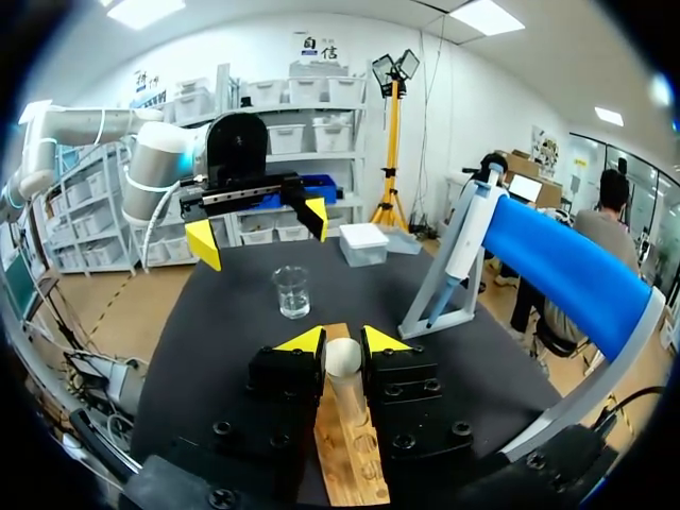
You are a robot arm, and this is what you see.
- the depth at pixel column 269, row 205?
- ~170 cm.
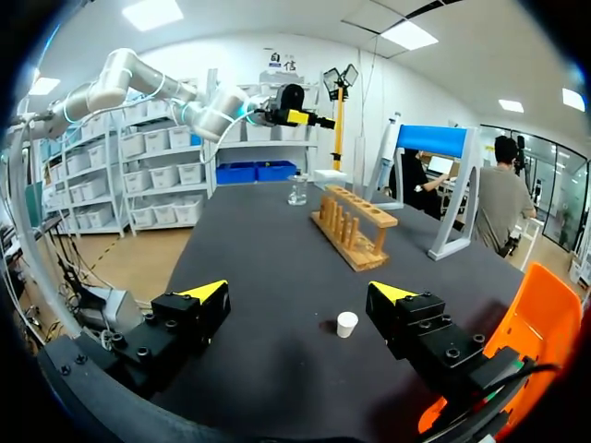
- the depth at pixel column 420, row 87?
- ~255 cm.
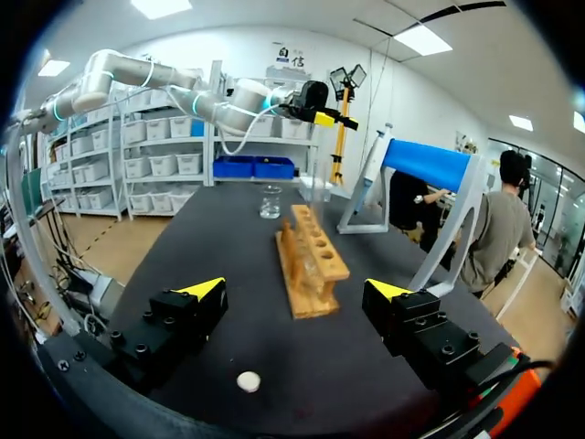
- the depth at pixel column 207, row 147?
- ~174 cm.
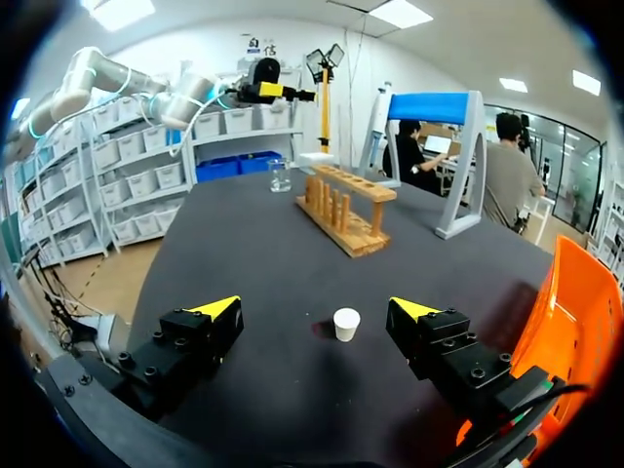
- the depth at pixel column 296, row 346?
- ~16 cm.
